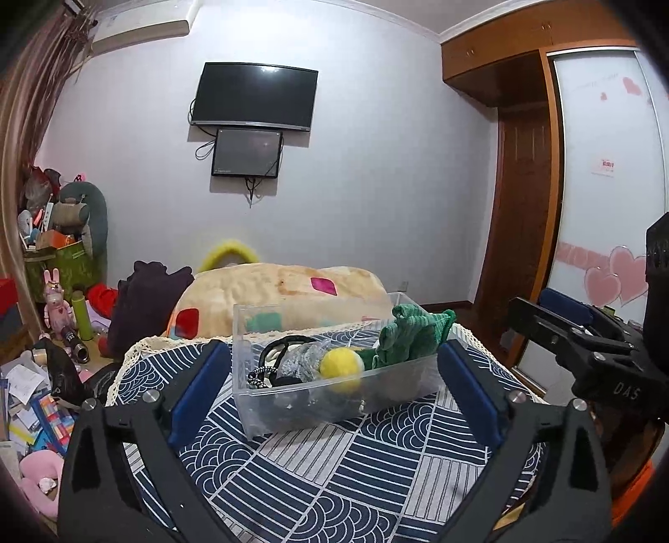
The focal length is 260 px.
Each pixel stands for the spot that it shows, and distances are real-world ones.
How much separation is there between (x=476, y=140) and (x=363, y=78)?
1.166m

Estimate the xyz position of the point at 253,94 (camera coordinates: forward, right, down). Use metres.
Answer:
(1.194, -0.476, -1.035)

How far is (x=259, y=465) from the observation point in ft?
0.597

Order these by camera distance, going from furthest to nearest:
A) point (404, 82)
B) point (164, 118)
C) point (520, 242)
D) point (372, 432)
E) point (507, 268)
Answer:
1. point (507, 268)
2. point (520, 242)
3. point (404, 82)
4. point (164, 118)
5. point (372, 432)

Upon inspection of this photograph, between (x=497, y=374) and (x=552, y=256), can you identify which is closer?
(x=497, y=374)

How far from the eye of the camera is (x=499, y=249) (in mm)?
1952

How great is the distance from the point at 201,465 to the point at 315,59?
75.96 inches

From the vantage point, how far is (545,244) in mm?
1009

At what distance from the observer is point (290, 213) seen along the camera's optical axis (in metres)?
1.556

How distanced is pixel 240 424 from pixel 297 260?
1464mm

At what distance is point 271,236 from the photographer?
1.561 meters

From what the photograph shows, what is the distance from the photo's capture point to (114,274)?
4.083 ft

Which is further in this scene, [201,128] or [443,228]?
[443,228]

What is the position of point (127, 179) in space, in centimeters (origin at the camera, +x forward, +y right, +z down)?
(112.7, -127.6, -56.0)

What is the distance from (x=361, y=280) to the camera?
96.6cm

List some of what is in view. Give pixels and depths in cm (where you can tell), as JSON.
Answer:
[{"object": "wardrobe", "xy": [606, 209]}, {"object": "crinkled clear bag", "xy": [299, 361]}, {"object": "TV", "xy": [255, 96], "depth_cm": 120.4}, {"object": "green knitted cloth", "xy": [412, 336], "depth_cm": 22.9}, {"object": "beige patterned blanket", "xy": [284, 293], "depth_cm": 76.5}, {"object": "black cord", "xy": [263, 359]}]

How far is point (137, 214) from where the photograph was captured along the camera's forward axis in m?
1.217

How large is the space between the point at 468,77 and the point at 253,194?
74.16 inches
